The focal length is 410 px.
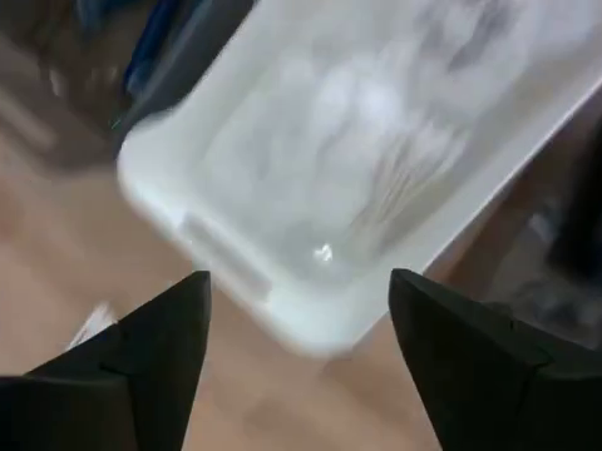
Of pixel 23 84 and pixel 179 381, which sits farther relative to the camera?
pixel 23 84

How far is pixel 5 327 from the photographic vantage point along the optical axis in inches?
11.45

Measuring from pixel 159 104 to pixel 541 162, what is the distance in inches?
8.24

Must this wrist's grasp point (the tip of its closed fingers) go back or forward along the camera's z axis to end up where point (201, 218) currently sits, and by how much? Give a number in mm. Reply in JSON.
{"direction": "forward", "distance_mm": 94}

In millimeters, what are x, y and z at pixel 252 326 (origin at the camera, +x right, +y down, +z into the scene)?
(-32, 66, 267)

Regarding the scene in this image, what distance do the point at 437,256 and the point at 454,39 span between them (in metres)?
0.102

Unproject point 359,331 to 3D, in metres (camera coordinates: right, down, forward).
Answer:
(0.024, 0.045, 0.175)

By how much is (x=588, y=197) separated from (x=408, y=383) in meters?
0.148

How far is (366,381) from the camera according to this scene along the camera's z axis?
0.261 metres

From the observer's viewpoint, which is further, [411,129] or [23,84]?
[23,84]

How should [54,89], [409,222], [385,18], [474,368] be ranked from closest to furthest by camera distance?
[474,368] < [385,18] < [409,222] < [54,89]

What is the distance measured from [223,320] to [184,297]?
0.192 m

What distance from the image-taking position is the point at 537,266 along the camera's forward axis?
24.3 centimetres

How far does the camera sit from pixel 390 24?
0.659 feet

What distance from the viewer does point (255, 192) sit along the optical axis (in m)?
0.253

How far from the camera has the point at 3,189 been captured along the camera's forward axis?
28.4cm

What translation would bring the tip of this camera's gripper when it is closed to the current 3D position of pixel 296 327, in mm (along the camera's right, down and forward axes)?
(-4, 27, 73)

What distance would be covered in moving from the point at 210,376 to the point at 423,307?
0.724 ft

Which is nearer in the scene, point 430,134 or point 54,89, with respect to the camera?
point 430,134

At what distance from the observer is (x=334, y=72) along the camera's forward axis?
0.210 m

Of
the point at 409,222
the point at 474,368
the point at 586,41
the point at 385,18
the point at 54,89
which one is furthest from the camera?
the point at 54,89

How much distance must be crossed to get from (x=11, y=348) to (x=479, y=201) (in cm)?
33.2

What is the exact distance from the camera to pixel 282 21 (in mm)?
202

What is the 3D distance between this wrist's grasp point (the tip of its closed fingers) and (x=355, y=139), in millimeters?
127

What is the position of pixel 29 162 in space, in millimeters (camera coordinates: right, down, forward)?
(-197, -46, 280)

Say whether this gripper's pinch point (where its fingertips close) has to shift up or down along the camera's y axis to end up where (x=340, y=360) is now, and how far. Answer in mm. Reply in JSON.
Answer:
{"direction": "down", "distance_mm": 67}

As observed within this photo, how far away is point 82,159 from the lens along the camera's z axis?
0.275 meters
